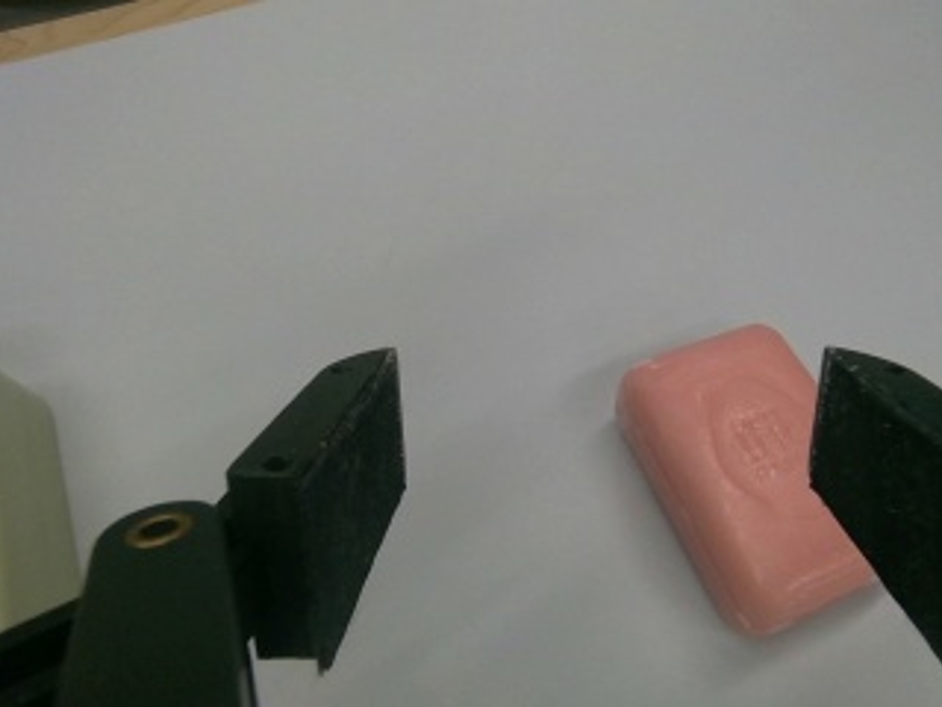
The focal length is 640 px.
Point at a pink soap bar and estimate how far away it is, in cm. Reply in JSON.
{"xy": [716, 402], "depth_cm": 17.5}
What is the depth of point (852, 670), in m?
0.164
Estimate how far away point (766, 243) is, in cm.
24.9
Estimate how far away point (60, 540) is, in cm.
16.5
